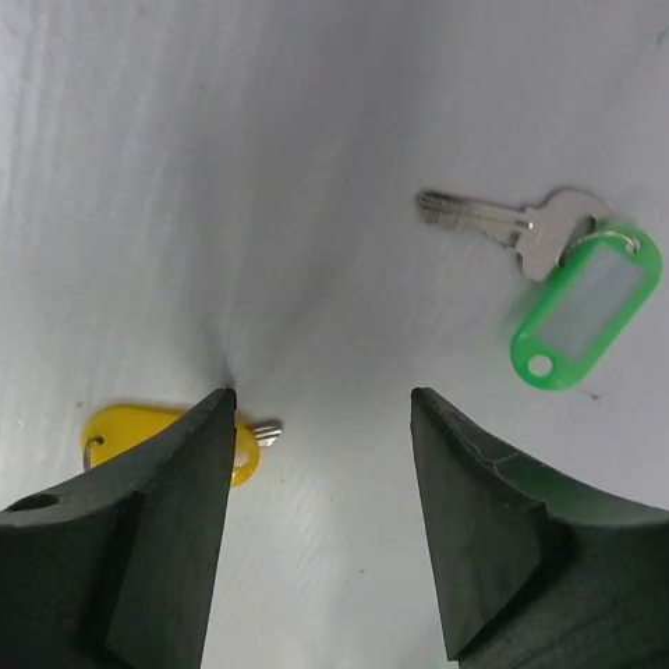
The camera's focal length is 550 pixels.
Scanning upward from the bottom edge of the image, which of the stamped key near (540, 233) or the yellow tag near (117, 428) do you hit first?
The yellow tag.
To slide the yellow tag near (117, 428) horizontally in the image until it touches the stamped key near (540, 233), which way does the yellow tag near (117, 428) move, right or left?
Right.
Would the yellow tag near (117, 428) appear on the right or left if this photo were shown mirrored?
Right.
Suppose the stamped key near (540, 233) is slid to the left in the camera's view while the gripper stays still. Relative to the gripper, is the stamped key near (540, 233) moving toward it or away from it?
Toward it.
